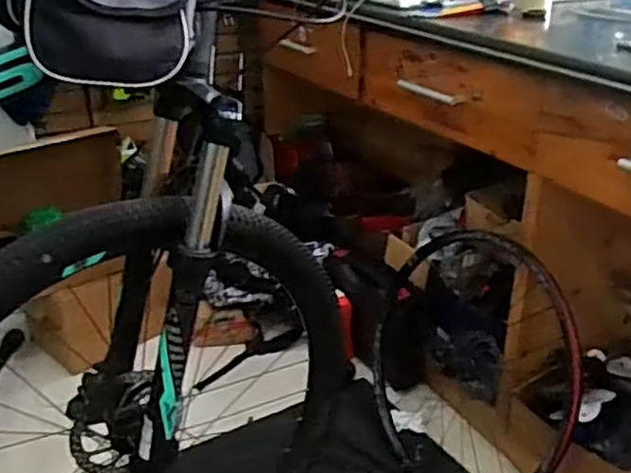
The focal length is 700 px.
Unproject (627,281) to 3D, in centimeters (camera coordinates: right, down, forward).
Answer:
(59.9, 8.7, 132.9)

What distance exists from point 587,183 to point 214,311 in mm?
1077

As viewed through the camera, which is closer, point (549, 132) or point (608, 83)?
point (608, 83)

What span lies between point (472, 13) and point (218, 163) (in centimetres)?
92.0

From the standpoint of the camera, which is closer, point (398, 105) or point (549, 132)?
point (549, 132)

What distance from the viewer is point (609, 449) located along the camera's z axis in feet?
4.04

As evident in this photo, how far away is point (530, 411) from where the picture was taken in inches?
53.27

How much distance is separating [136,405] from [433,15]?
998mm

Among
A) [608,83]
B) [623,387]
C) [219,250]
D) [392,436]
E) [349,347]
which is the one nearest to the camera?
[219,250]

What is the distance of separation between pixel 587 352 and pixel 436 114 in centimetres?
57.4

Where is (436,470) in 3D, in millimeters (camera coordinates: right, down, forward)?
(254, 489, 1464)

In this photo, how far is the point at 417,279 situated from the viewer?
163.8 centimetres

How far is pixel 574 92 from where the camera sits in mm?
1083

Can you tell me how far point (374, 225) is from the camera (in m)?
1.75

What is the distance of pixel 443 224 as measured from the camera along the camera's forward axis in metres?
1.74

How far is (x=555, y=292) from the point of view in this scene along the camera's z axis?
1.25 m

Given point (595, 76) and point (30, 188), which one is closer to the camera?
point (595, 76)

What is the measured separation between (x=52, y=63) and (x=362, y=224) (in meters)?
1.17

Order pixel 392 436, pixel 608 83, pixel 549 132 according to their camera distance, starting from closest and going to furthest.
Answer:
pixel 608 83, pixel 549 132, pixel 392 436

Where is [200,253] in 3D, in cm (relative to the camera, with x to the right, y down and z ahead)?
(-13.0, 1.9, 79.1)

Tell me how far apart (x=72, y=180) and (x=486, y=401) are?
1371 millimetres

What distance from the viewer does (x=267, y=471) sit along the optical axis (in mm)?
1142

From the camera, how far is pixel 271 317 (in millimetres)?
1961
